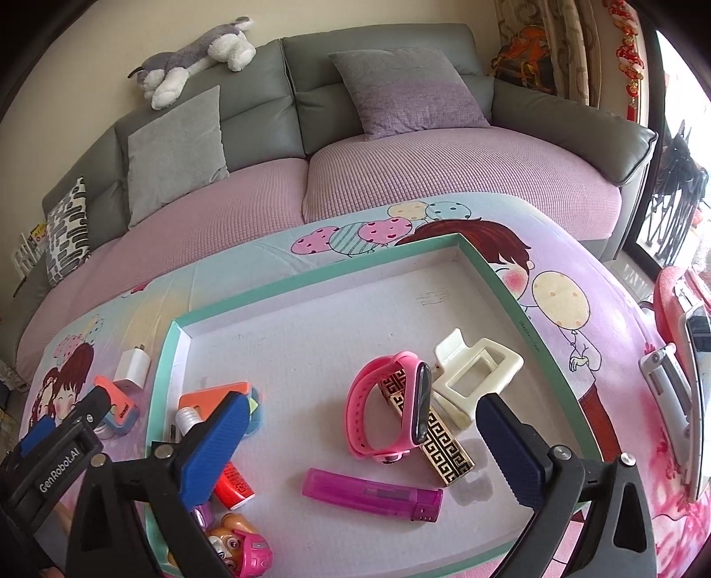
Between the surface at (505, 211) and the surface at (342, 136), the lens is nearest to the surface at (505, 211).
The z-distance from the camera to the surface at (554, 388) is 5 inches.
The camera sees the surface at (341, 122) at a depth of 28 inches.
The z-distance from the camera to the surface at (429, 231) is 11 inches.
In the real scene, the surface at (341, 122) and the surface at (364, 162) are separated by 15 inches, point to point.
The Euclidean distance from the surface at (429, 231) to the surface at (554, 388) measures 8 inches.
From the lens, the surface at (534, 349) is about 6 inches away.
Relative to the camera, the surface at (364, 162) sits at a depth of 20 inches.
